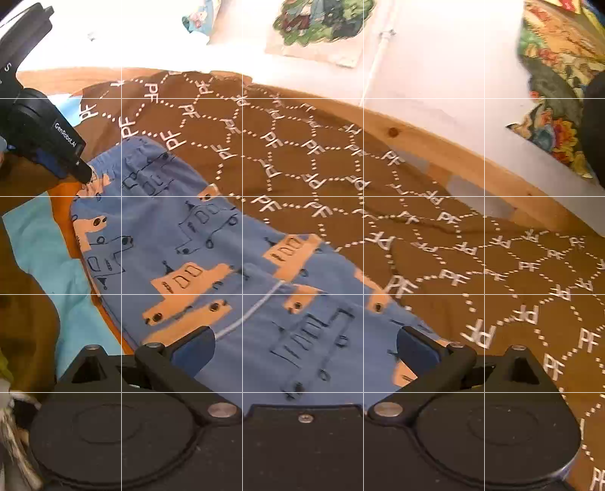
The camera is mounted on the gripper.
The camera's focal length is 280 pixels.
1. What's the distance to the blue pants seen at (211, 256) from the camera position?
27.0 centimetres.
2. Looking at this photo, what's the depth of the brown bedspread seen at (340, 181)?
42.4 centimetres.
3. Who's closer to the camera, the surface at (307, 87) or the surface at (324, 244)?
The surface at (324, 244).
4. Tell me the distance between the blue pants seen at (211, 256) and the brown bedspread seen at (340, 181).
24.3 centimetres.
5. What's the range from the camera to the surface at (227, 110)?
40.2 centimetres.
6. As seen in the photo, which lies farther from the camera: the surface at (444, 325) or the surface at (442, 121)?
The surface at (442, 121).
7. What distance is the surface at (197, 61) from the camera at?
66.9 centimetres.
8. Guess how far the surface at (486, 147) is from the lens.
44.9 centimetres.
